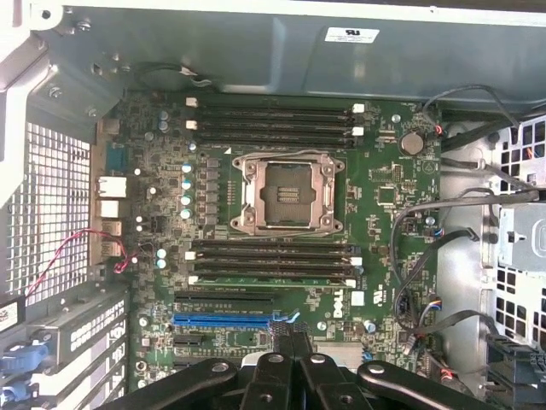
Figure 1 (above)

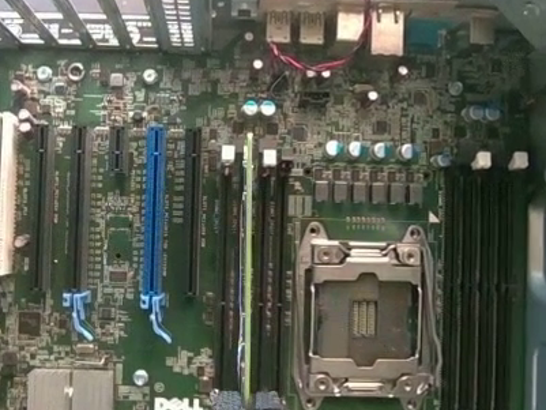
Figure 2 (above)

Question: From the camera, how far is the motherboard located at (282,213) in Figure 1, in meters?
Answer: ~0.311 m

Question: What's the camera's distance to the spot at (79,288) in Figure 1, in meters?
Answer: ~0.260 m

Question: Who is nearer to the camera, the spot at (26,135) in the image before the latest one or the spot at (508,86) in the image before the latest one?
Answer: the spot at (26,135) in the image before the latest one

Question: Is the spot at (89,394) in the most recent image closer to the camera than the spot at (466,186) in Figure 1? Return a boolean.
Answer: true

